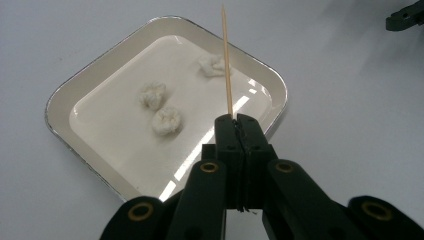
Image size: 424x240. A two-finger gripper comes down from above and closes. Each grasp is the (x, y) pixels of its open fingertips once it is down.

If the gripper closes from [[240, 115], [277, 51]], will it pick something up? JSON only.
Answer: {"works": false, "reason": "off_balance"}

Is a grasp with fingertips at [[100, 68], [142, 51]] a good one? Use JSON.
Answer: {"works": false, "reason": "too_narrow"}

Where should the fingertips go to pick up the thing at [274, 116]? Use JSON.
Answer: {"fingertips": [[178, 86], [219, 28]]}

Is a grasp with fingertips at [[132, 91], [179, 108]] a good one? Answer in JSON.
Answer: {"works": false, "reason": "blocked"}

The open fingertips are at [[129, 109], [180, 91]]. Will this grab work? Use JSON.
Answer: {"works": true}

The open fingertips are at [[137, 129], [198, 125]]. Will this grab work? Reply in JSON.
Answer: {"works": true}

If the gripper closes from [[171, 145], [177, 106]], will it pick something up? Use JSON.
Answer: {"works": true}

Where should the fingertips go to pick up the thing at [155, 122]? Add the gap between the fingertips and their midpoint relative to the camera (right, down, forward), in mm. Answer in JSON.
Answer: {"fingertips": [[140, 134], [194, 116]], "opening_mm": 45, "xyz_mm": [-36, 4, 175]}

